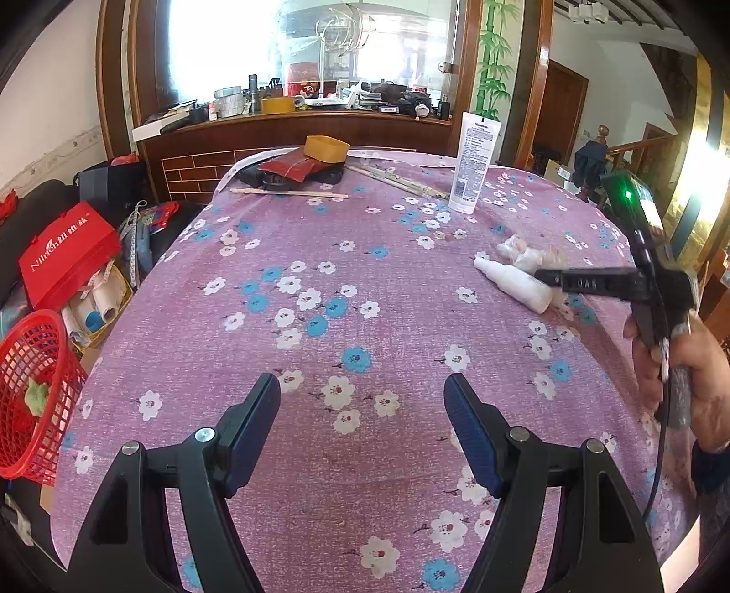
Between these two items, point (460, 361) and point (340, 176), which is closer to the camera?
point (460, 361)

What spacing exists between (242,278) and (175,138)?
3.081 feet

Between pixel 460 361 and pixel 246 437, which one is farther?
pixel 460 361

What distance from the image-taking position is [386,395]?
19.1 centimetres

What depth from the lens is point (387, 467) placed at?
15.4cm

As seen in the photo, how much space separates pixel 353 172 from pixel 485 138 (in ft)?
0.867

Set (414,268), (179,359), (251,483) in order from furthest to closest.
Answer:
(414,268) > (179,359) > (251,483)

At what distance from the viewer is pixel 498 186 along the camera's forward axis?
55.4 cm

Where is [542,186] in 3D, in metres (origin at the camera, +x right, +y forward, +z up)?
(0.492, 0.603, 0.321)

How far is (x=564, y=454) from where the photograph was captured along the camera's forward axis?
61 mm

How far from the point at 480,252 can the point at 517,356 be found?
15.8 centimetres

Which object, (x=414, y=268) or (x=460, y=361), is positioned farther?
(x=414, y=268)

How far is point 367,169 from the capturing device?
1.677 feet

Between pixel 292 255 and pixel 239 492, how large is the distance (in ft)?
0.780

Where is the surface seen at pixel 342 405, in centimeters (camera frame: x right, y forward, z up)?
(-1.4, 18.4, -6.9)

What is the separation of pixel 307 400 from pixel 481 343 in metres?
0.151

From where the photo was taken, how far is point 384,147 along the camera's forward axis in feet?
2.508

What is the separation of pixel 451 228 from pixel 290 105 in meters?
0.691

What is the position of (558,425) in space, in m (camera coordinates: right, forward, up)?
(0.156, 0.168, -0.097)

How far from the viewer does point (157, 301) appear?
23.1 centimetres

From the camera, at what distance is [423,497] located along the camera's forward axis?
0.139 meters

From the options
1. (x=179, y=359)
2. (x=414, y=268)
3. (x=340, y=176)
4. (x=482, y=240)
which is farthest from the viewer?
(x=340, y=176)

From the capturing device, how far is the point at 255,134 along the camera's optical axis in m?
0.726
